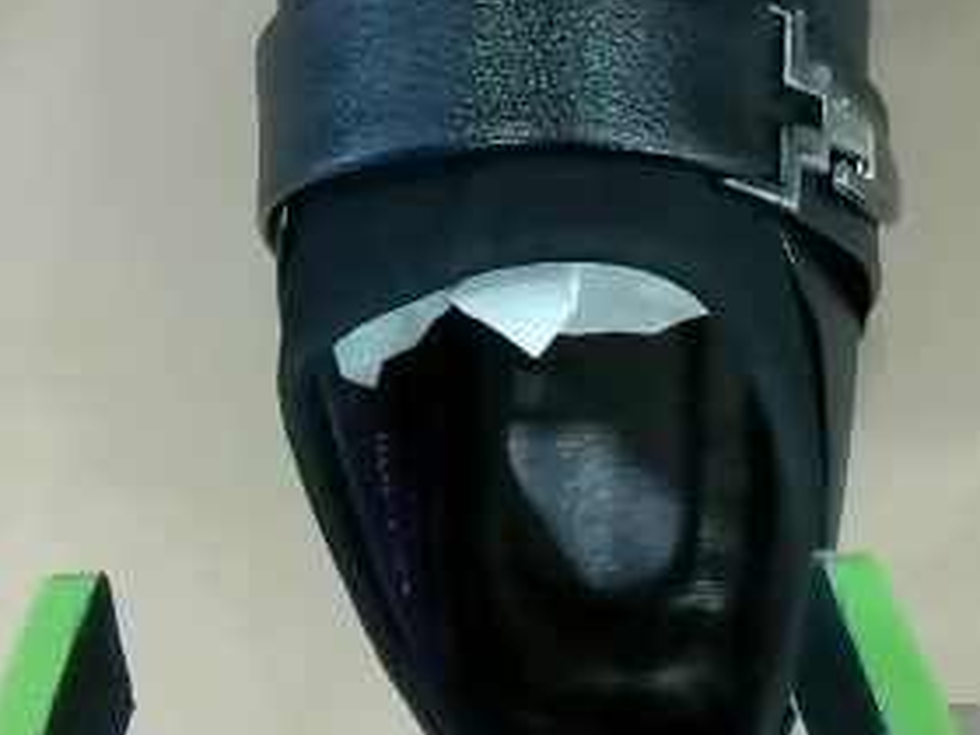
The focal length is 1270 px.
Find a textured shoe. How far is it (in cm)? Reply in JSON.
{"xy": [579, 187], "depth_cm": 12.4}
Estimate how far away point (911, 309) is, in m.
0.222
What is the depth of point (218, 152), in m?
0.237
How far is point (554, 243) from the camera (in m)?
0.123
